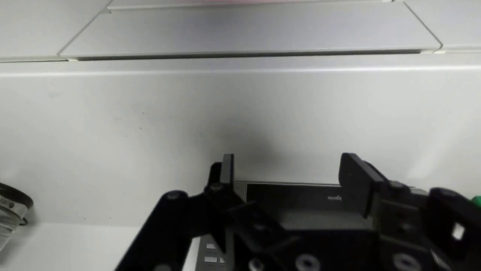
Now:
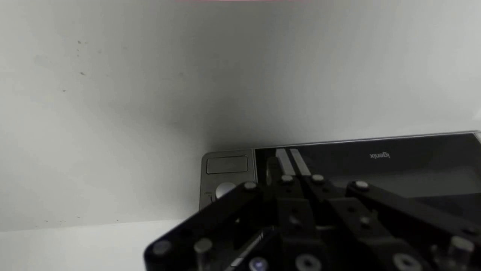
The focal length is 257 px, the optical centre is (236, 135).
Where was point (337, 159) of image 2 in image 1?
[303, 196]
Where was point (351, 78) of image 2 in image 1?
[310, 145]
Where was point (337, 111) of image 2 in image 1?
[304, 163]
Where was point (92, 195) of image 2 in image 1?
[124, 203]
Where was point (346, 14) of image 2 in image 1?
[301, 111]
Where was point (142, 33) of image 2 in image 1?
[179, 111]
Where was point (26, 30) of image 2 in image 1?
[114, 105]
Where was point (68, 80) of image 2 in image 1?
[130, 130]
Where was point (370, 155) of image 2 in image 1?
[328, 197]
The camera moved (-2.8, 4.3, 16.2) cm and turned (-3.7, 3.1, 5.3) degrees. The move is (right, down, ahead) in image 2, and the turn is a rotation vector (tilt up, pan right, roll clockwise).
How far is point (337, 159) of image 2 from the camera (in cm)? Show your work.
Same point in image 1: (303, 196)
Lens distortion: small
Corrected for the turn = (303, 196) rotated by (3.7, -3.1, -5.3) degrees = (292, 172)
Shift in x = 292 - 337 = -45 px
Pixels from centre = 292 - 236 = 56 px
Depth = (focal length * move right - pixels from centre * move ahead) / shift = (257 * (-2.8) - 56 * 16.2) / (-45) = (-719.6 - 907.2) / (-45) = -1626.8 / (-45) = 36.2 cm
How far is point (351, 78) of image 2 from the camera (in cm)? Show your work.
Same point in image 1: (310, 145)
Lens distortion: small
Corrected for the turn = (310, 145) rotated by (3.7, -3.1, -5.3) degrees = (295, 122)
Shift in x = 295 - 351 = -56 px
Pixels from centre = 295 - 236 = 59 px
Depth = (focal length * move right - pixels from centre * move ahead) / shift = (257 * (-2.8) - 59 * 16.2) / (-56) = (-719.6 - 955.8) / (-56) = -1675.4 / (-56) = 29.9 cm
